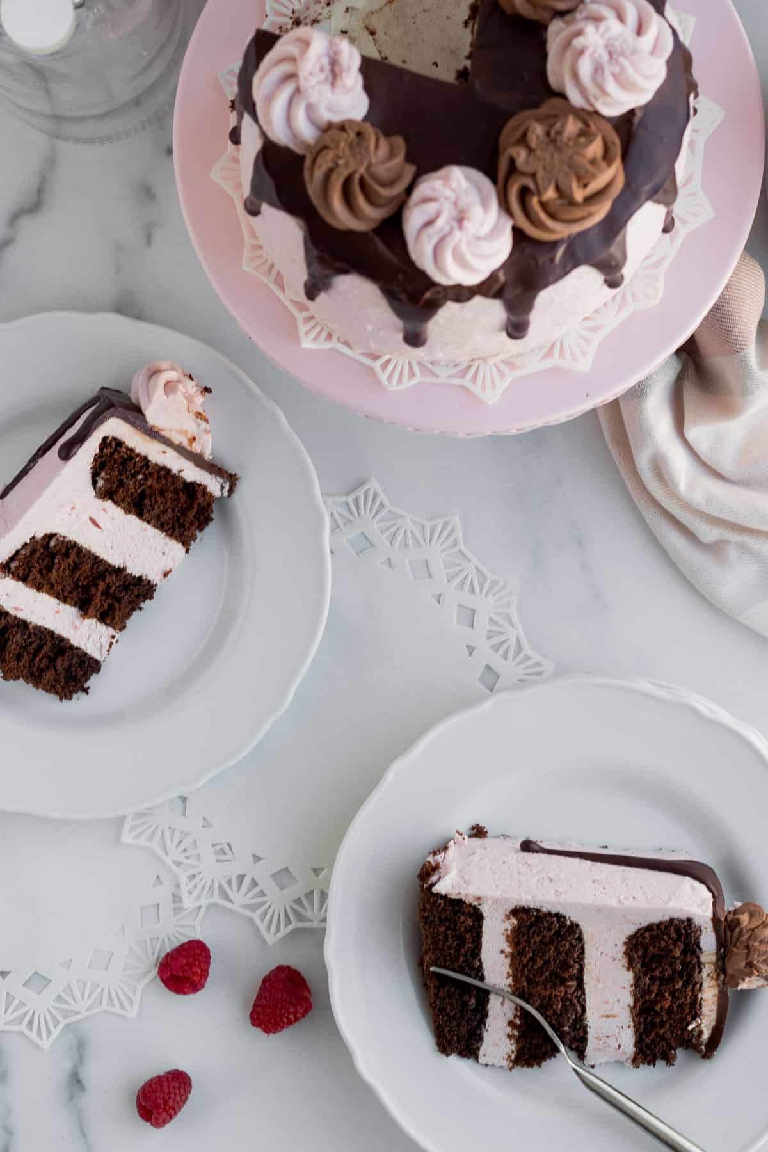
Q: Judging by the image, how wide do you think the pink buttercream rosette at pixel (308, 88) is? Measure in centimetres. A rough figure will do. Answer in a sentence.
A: The physical width of the pink buttercream rosette at pixel (308, 88) comes out to 4 cm.
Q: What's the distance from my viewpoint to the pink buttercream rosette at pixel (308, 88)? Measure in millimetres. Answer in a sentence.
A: The pink buttercream rosette at pixel (308, 88) is at a depth of 535 mm.
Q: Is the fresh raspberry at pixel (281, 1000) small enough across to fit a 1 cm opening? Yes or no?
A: no
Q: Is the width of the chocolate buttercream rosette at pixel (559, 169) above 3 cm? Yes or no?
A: yes
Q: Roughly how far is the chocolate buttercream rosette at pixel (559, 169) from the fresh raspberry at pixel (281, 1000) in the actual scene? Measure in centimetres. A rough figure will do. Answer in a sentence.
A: The chocolate buttercream rosette at pixel (559, 169) and the fresh raspberry at pixel (281, 1000) sit about 38 cm from each other.
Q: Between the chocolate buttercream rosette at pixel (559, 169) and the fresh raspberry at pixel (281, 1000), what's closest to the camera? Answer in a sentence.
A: Between the chocolate buttercream rosette at pixel (559, 169) and the fresh raspberry at pixel (281, 1000), the one that comes first in depth is the chocolate buttercream rosette.
